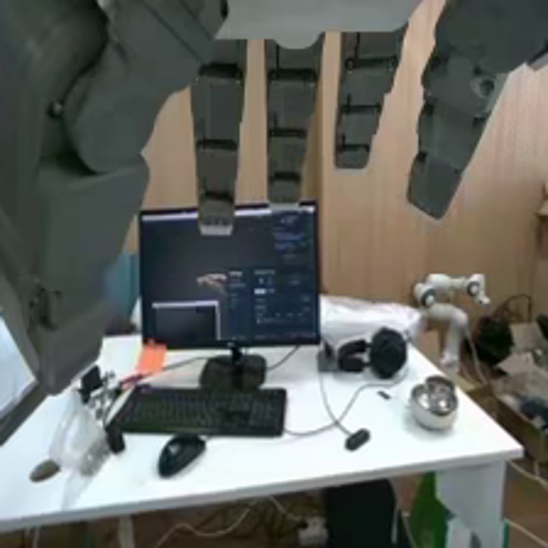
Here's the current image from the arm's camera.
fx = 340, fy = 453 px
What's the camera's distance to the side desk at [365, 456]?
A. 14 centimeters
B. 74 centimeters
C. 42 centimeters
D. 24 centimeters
B
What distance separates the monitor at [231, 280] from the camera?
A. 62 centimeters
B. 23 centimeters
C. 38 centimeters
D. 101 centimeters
D
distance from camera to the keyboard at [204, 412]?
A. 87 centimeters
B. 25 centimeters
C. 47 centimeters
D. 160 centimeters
A
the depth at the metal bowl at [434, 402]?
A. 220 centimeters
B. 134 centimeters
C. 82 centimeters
C
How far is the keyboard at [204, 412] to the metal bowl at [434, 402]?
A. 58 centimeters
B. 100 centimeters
A
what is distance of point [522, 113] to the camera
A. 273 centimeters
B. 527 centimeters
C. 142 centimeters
A
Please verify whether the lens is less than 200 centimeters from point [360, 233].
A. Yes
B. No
B
